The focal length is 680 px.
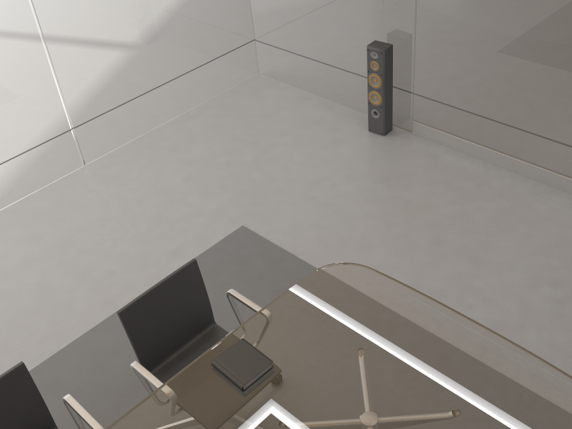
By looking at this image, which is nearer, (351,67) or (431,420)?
(431,420)

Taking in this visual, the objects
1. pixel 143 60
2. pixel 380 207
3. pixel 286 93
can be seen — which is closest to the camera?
pixel 380 207

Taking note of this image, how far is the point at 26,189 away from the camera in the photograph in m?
4.96

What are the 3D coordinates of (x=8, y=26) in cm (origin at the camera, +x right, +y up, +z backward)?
(-179, 121, -440)

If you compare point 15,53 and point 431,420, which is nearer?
point 431,420

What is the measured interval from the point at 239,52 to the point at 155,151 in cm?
126

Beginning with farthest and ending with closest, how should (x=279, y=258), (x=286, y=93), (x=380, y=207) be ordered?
(x=286, y=93), (x=380, y=207), (x=279, y=258)

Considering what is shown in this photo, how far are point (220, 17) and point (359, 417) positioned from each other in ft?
13.3

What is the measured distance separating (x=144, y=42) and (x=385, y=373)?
11.7 feet

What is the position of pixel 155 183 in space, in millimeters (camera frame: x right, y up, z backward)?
(-948, 227, -4967)

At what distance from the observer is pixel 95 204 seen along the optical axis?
4832 mm

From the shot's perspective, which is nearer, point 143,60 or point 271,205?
point 271,205

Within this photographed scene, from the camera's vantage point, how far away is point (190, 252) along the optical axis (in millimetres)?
4322

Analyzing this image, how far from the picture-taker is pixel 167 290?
9.75 feet

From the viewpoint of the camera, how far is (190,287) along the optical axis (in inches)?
120

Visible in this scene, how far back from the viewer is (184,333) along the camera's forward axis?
310 centimetres

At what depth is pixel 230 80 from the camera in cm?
599

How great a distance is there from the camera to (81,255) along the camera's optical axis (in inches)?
173

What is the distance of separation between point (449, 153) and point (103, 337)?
271 centimetres

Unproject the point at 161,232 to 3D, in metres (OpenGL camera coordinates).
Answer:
(-0.82, -0.12, -4.51)

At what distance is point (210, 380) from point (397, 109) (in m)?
3.16

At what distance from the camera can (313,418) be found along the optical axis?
2.42 m

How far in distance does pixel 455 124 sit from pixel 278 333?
267 cm
